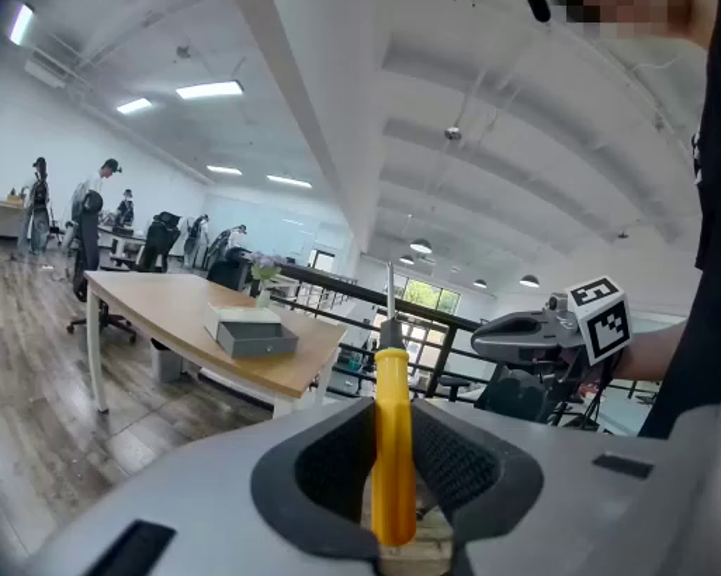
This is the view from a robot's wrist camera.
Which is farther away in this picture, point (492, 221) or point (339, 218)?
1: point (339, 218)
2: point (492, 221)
1
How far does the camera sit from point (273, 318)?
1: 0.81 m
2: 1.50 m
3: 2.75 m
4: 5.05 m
1
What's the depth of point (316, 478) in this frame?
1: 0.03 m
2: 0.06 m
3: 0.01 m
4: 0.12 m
2
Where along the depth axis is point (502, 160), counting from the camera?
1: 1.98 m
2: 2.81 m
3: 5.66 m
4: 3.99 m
2
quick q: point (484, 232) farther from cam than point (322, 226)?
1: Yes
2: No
2
